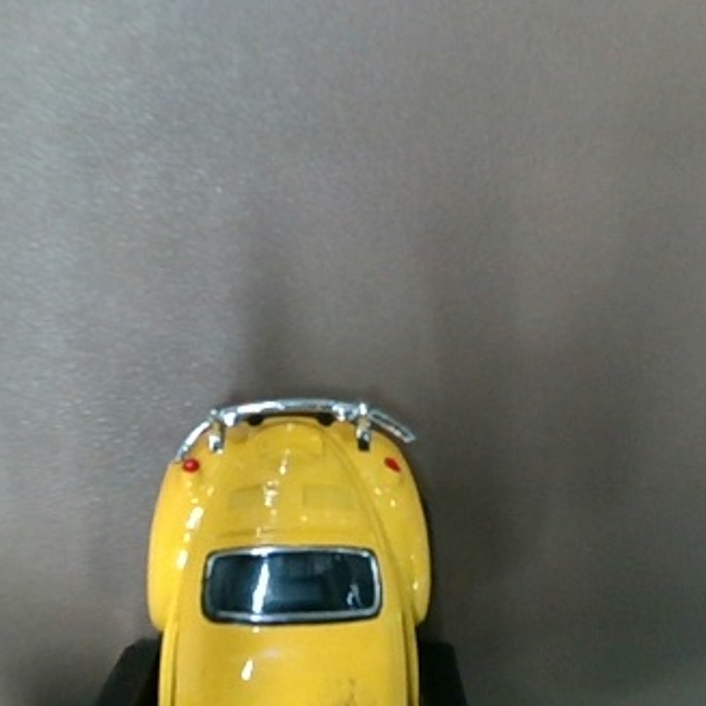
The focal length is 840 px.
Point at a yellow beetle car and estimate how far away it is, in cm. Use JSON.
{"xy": [286, 594], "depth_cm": 12.0}
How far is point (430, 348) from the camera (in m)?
0.149
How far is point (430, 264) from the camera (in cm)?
14.7
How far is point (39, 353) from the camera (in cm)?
14.6
